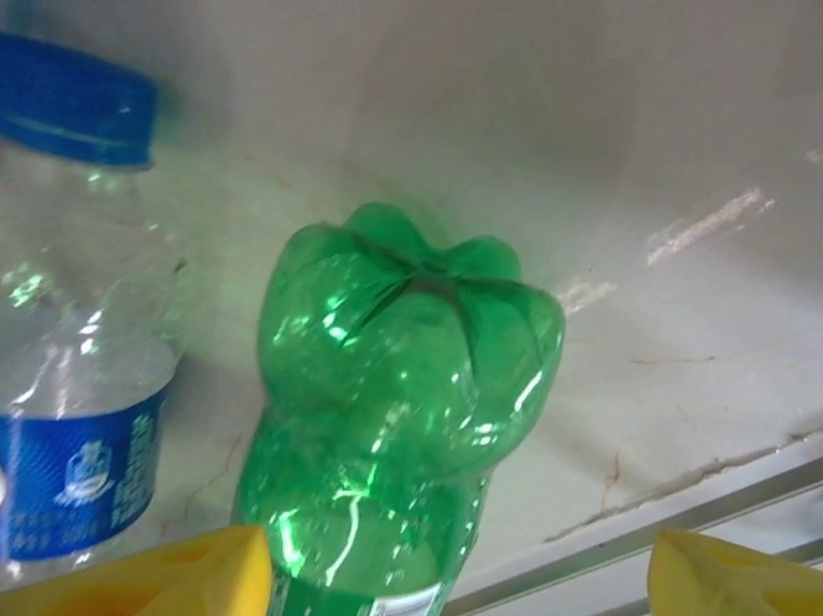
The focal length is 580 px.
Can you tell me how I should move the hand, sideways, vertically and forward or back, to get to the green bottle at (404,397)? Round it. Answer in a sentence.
Go 1 centimeter to the left, 2 centimeters up and 2 centimeters forward.
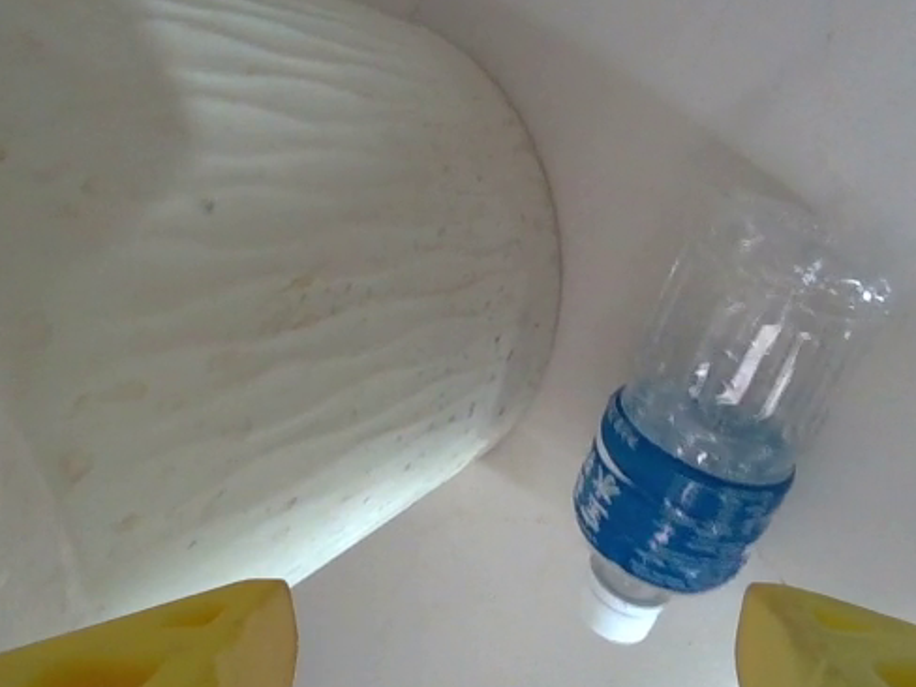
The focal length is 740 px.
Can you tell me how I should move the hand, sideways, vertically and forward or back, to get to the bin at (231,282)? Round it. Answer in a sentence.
Go 6 centimeters to the left, 1 centimeter up and 9 centimeters forward.
